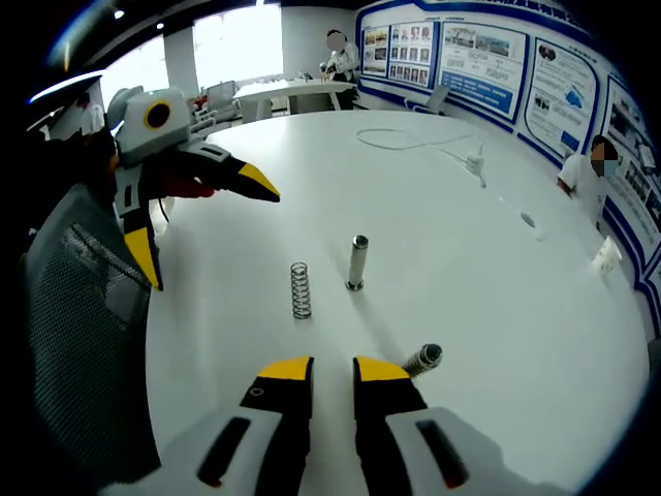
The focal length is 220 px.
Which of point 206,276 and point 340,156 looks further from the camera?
point 340,156

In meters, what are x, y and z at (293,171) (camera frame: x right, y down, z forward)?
(-0.069, -0.142, 0.345)

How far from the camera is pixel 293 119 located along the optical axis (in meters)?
0.591

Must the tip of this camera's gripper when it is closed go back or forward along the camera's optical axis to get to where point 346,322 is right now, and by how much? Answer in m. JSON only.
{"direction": "forward", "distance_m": 0.052}

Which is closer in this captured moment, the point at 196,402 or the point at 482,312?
the point at 196,402

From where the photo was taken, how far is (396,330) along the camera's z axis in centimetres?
17.2

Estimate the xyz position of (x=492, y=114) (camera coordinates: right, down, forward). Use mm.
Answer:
(1595, -1425, 1409)

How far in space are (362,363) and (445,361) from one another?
10.1 centimetres

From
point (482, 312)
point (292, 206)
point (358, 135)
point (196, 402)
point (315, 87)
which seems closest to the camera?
point (196, 402)

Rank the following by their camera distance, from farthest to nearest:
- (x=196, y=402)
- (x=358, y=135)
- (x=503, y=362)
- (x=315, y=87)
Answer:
(x=315, y=87) → (x=358, y=135) → (x=503, y=362) → (x=196, y=402)

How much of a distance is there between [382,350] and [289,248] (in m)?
0.140

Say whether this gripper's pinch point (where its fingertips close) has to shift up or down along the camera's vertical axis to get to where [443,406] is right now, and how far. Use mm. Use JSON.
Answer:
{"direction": "down", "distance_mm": 58}

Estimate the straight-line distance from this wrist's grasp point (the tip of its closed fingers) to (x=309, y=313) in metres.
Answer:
0.062

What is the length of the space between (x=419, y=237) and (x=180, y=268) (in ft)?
0.945

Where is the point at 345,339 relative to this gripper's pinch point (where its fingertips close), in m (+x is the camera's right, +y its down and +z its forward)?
(0.005, 0.007, 0.042)

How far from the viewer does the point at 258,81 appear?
9.485 feet

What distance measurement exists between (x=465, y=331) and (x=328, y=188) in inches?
10.05

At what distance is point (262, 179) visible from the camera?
0.185m

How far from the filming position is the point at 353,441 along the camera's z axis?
0.369 ft

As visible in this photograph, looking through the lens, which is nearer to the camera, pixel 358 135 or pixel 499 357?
pixel 499 357

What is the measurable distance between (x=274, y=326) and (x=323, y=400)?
7.5cm

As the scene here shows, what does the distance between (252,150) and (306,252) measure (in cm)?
33.8

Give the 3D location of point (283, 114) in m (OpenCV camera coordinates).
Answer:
(-0.918, -2.541, 3.258)

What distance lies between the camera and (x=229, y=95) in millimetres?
2173

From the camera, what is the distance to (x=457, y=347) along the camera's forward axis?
158 mm

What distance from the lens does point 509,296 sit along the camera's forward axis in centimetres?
18.8

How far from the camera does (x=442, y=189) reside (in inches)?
12.68
